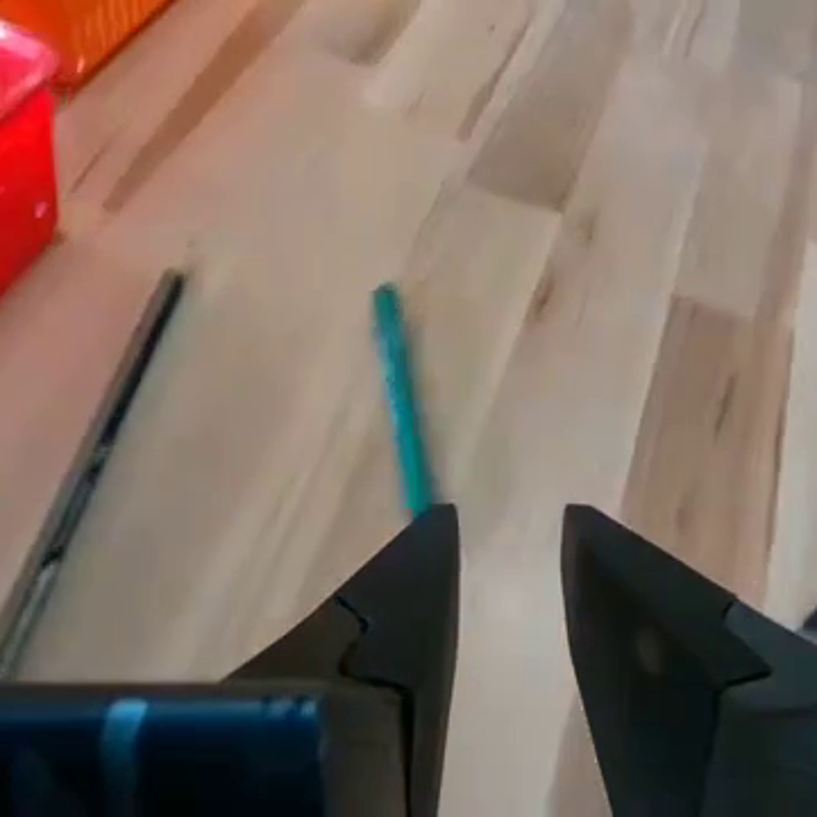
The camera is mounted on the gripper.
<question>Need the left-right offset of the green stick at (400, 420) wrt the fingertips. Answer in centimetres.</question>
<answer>Should be 2.6 centimetres to the left.</answer>
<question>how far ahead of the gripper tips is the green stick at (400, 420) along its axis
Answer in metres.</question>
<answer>About 0.102 metres along the axis.</answer>
